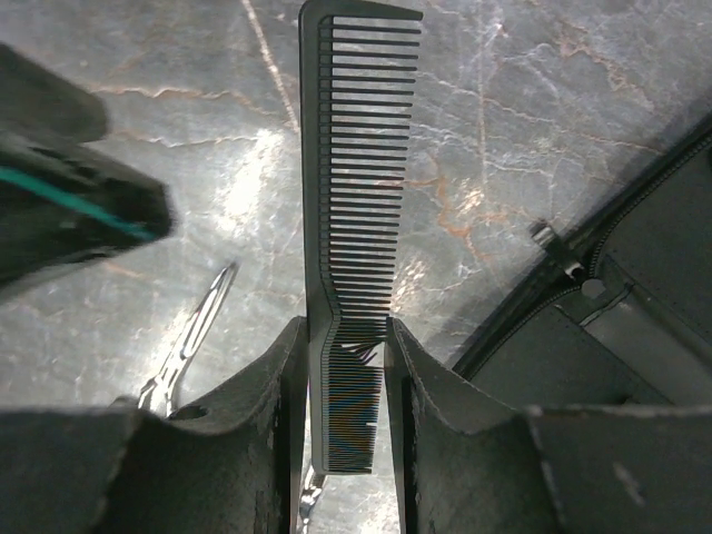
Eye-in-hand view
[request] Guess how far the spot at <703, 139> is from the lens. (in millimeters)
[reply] 160 millimeters.
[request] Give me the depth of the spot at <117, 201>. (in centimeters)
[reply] 8.9 centimeters.
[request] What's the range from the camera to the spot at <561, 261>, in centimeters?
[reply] 19.0 centimeters.
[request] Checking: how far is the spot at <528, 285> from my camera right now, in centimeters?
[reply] 19.8 centimeters.
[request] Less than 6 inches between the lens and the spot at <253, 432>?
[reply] Yes.
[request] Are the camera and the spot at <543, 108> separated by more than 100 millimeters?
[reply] Yes.
